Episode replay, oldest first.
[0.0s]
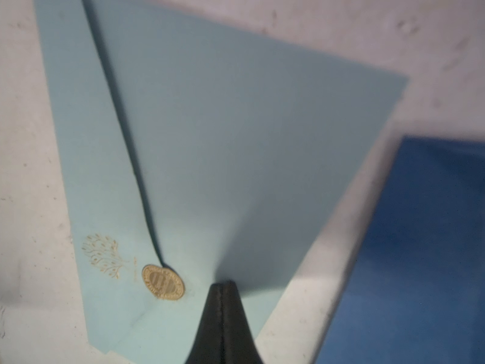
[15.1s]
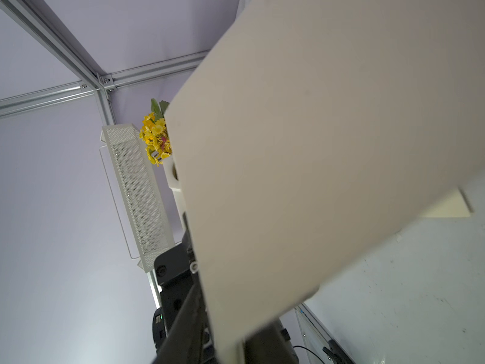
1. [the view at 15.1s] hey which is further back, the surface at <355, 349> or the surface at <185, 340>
surface at <355, 349>
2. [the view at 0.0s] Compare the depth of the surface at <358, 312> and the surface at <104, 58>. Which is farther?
surface at <358, 312>
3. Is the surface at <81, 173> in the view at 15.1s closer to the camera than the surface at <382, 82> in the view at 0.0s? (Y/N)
N
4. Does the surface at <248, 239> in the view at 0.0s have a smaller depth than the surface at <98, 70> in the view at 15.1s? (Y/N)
Y
